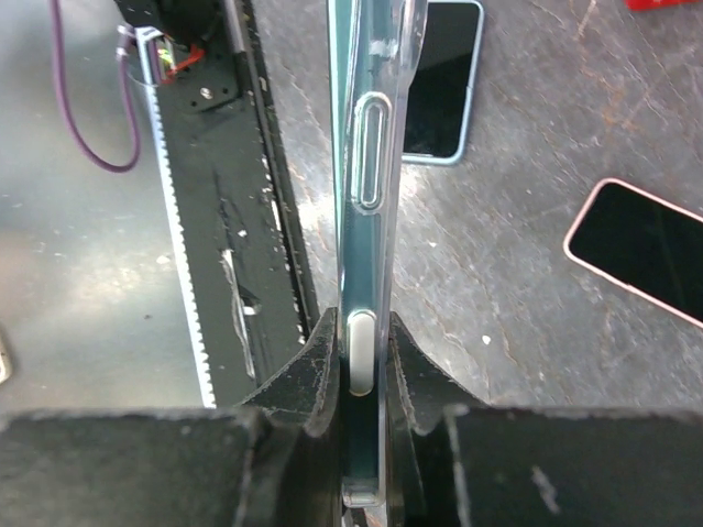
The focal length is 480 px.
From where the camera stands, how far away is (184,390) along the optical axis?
0.515m

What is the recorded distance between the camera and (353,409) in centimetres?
10.2

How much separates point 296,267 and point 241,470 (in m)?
0.448

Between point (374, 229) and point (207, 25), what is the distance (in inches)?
20.05

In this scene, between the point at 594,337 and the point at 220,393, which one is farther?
the point at 220,393

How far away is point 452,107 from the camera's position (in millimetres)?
429

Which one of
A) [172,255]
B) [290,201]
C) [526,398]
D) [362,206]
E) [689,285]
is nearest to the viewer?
[362,206]

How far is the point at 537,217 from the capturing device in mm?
411

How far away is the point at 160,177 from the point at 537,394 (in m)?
0.450

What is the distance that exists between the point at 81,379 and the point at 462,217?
46.8 centimetres

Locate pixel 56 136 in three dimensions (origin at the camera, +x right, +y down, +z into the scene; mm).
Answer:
(-359, -154, 590)

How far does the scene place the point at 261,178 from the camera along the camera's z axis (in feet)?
1.635

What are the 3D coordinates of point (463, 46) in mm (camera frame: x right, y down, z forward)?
(103, -198, 427)

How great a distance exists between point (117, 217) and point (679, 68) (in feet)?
1.898

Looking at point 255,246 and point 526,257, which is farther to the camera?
point 255,246

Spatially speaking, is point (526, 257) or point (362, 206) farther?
point (526, 257)

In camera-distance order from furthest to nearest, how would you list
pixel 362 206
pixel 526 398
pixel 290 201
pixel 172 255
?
pixel 172 255
pixel 290 201
pixel 526 398
pixel 362 206

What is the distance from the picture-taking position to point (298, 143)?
0.488m

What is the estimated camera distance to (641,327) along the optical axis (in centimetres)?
38.1

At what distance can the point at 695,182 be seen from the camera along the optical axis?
1.222 feet

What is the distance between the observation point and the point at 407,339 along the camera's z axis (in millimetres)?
116

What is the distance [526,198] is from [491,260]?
0.063 m

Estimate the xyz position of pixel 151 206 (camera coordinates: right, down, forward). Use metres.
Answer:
(-0.223, -0.064, 0.539)
